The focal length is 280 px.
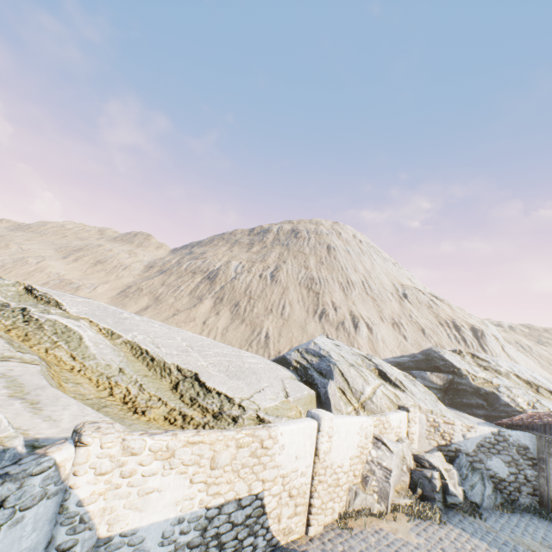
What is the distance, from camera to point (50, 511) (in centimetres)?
427

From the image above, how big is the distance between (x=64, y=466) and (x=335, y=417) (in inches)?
302

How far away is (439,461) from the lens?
1161 centimetres

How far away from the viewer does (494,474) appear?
12180 millimetres

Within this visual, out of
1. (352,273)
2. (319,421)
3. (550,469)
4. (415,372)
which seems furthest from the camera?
(352,273)

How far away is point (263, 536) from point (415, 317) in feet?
182

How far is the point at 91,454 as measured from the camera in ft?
15.4

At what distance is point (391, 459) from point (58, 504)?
34.1ft

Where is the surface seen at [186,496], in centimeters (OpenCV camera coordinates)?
(-189, 467, 584)

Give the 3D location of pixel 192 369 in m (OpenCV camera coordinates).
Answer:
(-3.24, 3.65, 10.76)

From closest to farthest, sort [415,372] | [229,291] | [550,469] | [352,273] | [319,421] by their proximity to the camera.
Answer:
[319,421]
[550,469]
[415,372]
[229,291]
[352,273]

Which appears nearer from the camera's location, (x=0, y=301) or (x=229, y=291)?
(x=0, y=301)

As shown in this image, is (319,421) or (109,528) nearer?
(109,528)

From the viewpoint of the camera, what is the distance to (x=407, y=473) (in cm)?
1120

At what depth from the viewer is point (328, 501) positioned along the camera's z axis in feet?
28.7

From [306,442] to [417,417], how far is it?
7387 millimetres

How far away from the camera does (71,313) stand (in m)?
10.7

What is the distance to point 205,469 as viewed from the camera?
616 centimetres

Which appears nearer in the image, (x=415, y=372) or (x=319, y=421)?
(x=319, y=421)

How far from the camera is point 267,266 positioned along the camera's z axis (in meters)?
64.5

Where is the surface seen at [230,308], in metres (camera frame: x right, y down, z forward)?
(-8.29, 5.92, 50.50)

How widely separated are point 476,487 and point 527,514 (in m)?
2.05

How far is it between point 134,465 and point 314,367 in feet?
36.9
